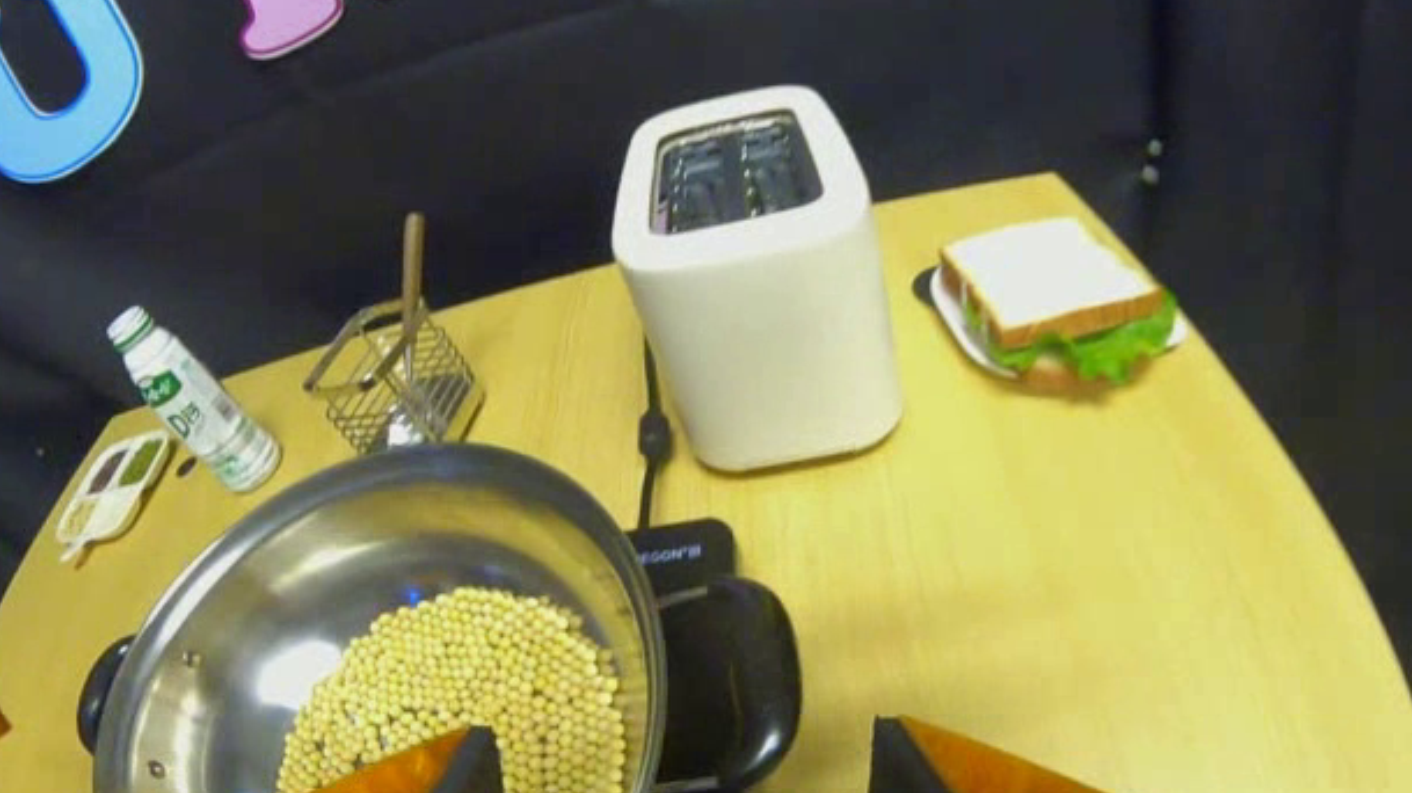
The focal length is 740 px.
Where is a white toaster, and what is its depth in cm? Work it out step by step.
Position in the image: (747, 209)
Opposite edges: (634, 301), (880, 256)
Size in pixels = √((880 - 634)² + (301 - 256)²) = 250 px
Actual size ≈ 11.6 cm
Distance = focal length · actual size / size in pixels = 740 · 11.6 / 250 = 34.3 cm
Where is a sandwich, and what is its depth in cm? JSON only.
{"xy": [1067, 314], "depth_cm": 35.7}
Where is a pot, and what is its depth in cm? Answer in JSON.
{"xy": [418, 522], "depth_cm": 29.3}
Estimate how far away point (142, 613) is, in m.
0.53
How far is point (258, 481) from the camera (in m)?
0.59
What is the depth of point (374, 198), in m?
0.74
